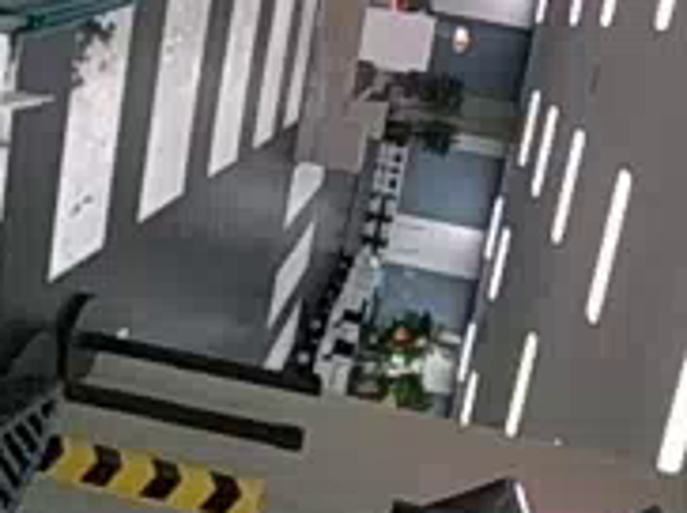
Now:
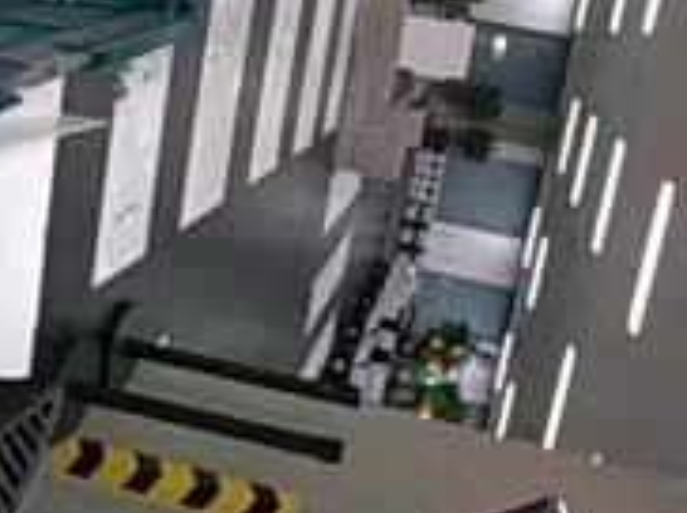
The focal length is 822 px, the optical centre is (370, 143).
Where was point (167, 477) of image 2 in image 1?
[127, 469]
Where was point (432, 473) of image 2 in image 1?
[392, 459]
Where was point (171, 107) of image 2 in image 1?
[128, 97]
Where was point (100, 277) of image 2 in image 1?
[56, 268]
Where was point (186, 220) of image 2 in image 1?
[145, 212]
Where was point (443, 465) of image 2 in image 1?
[406, 452]
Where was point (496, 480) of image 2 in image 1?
[458, 466]
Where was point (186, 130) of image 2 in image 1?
[144, 121]
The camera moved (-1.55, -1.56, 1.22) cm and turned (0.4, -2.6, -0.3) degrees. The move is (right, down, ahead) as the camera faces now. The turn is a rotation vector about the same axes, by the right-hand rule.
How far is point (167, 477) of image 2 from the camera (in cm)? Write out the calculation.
In image 1: (127, 469)
Lens distortion: small
With the camera's turn undone = (127, 469) rotated by (-0.4, 2.6, 0.3) degrees = (165, 470)
Shift in y = 470 - 477 = -7 px, too small to triangulate
Estimated depth ≈ 246.5 cm
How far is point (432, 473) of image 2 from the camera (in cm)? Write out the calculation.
In image 1: (392, 459)
Lens distortion: small
With the camera's turn undone = (392, 459) rotated by (-0.4, 2.6, 0.3) degrees = (428, 467)
Shift in y = 467 - 473 = -6 px, too small to triangulate
Estimated depth ≈ 281.3 cm
